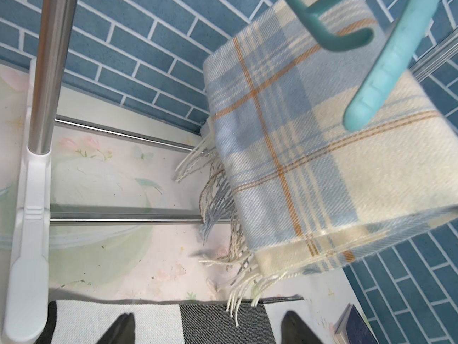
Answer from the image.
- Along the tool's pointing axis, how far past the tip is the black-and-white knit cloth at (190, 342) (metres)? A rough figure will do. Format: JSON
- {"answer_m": 0.13}
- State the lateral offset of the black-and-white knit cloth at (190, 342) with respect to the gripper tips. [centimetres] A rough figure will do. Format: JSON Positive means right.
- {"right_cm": -2}
